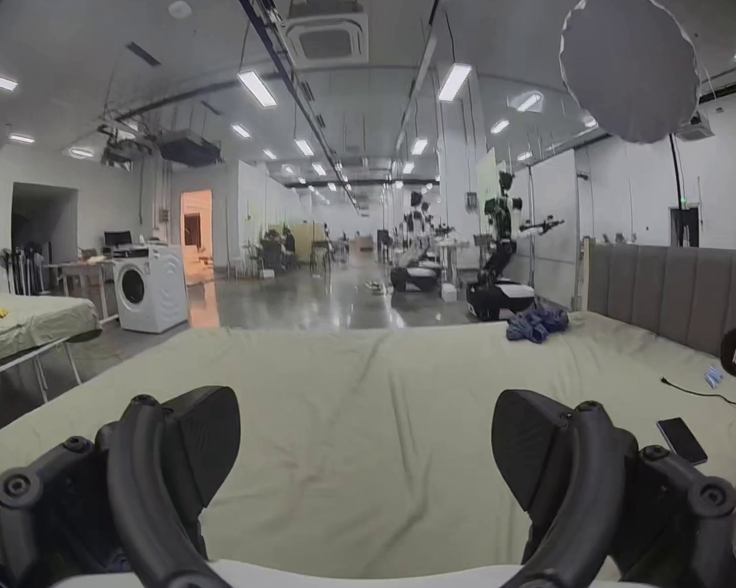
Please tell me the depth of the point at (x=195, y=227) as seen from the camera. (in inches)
267.1 inches
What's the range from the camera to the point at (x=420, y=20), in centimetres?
357.0 centimetres
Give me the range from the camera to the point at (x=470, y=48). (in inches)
171.9 inches
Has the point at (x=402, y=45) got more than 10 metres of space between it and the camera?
no
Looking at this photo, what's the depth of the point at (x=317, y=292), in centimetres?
460.2 centimetres
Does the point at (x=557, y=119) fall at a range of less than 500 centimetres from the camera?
no
